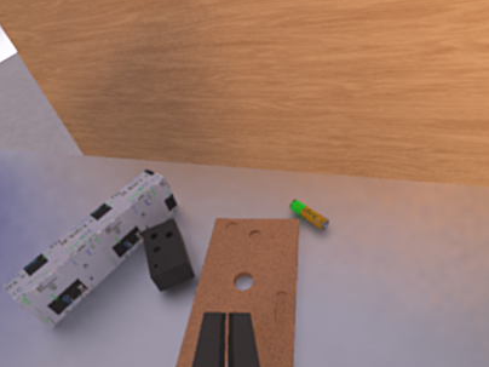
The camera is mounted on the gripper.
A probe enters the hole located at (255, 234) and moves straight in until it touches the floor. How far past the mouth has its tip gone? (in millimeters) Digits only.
5

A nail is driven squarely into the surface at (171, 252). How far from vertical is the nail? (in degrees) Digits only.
0

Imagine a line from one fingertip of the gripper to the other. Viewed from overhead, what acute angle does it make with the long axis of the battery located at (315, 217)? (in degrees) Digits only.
51

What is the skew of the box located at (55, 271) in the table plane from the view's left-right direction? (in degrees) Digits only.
53

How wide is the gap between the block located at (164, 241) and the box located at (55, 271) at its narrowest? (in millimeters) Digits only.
14

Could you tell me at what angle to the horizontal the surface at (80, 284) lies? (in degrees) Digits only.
90

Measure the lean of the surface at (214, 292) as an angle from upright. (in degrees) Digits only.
90

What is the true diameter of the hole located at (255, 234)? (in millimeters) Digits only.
14

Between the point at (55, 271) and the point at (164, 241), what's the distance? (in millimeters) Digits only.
114

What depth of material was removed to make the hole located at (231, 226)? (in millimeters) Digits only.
3

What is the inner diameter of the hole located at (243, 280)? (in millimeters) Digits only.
21

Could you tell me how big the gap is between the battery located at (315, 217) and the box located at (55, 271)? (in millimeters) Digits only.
153

